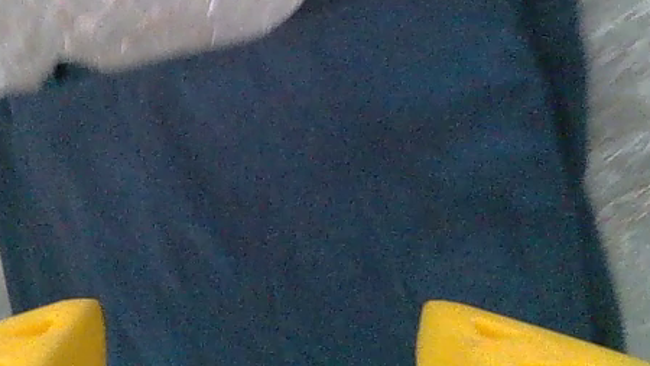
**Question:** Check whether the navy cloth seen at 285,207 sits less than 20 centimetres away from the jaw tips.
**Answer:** yes

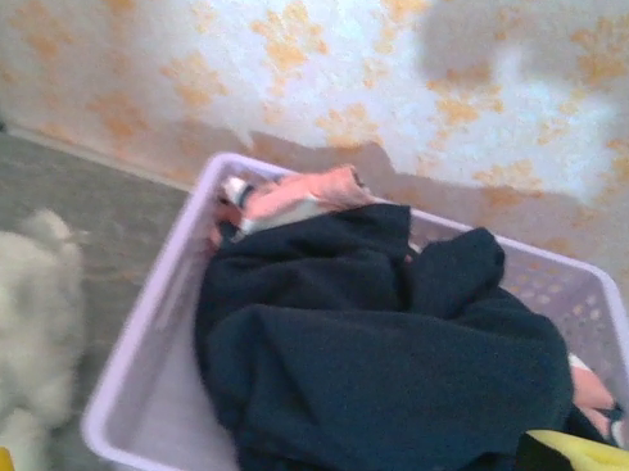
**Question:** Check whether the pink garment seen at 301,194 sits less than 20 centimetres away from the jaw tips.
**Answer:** no

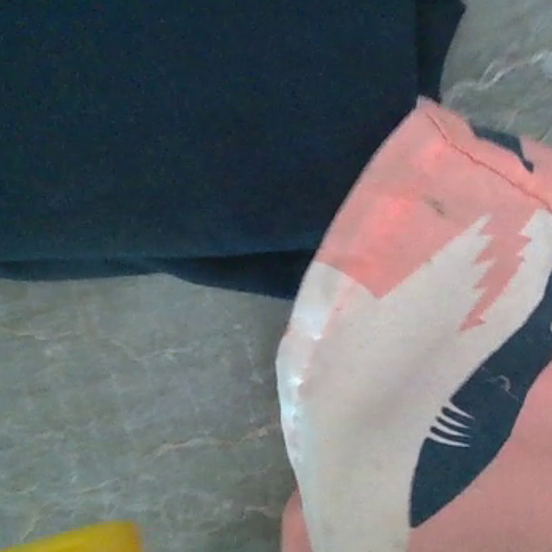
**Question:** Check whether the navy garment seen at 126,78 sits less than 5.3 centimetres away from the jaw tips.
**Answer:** no

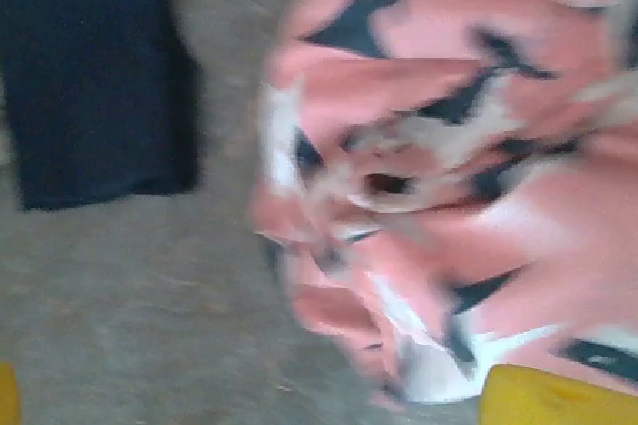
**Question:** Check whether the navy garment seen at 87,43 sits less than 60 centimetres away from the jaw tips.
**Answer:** yes

